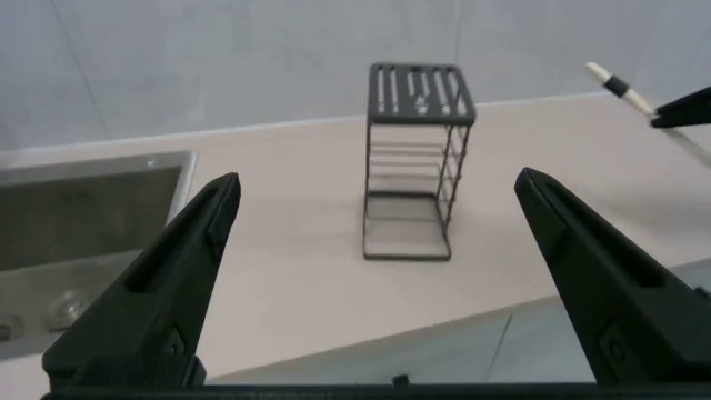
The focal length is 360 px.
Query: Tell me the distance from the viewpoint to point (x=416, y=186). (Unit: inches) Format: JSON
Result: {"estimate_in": 24.3}
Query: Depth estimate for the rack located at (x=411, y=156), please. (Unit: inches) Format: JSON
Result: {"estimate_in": 28.0}
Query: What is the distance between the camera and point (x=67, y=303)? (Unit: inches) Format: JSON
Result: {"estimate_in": 22.6}
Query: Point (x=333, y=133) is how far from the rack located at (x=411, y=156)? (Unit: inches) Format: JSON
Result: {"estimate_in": 7.3}
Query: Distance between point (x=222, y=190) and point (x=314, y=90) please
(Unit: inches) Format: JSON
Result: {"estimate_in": 28.9}
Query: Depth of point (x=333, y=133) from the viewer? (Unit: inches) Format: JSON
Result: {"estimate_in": 31.2}
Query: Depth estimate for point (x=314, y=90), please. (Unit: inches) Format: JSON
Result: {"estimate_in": 31.7}
